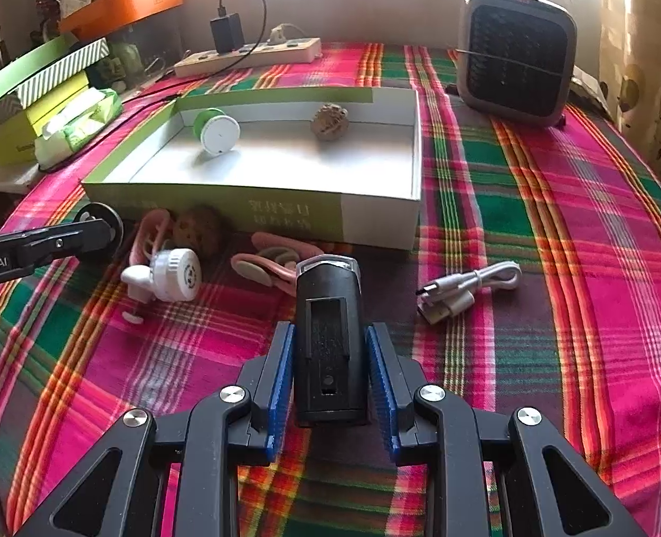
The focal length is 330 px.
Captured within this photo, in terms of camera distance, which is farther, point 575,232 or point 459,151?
point 459,151

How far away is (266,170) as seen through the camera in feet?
0.750

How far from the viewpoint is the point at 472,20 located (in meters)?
0.211

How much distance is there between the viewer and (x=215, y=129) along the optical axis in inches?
9.10

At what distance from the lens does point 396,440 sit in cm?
7.0

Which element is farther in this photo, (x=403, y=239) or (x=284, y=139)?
(x=284, y=139)

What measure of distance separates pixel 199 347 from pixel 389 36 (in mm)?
591

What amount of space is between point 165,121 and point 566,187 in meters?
0.364

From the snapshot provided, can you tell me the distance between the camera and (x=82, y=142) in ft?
1.013

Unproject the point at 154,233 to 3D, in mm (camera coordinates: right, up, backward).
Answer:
(-109, 21, -180)

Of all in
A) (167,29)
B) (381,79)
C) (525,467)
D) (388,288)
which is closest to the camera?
(525,467)

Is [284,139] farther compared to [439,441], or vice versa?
[284,139]

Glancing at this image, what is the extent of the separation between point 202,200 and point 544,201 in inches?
8.84

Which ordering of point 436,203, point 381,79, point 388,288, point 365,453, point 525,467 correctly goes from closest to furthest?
point 525,467 → point 365,453 → point 388,288 → point 436,203 → point 381,79

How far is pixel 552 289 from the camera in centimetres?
14.9

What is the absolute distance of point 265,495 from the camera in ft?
0.337

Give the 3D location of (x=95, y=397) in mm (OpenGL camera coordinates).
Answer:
(-122, -69, -128)

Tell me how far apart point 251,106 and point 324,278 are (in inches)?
8.82

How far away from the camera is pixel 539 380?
0.120 metres

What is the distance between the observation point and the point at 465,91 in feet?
0.876

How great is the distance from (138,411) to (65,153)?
416mm

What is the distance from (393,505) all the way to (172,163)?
0.287 meters

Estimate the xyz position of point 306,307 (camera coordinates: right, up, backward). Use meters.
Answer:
(-0.009, -0.014, -0.116)
